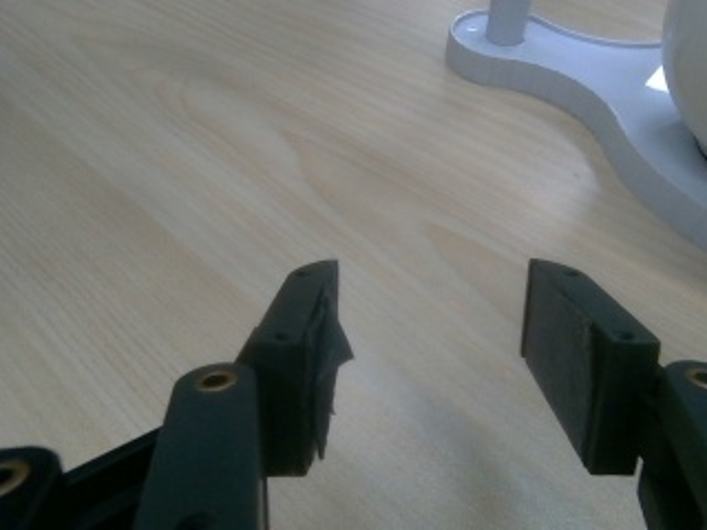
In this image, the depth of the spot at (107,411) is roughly 136 mm.
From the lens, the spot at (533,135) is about 211 mm away.
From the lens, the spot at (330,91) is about 239 mm away.
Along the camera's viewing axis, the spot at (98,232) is 182 mm out.
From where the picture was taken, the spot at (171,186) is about 196 mm away.
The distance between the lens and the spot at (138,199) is 192 mm.
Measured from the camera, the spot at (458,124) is 218 mm away.
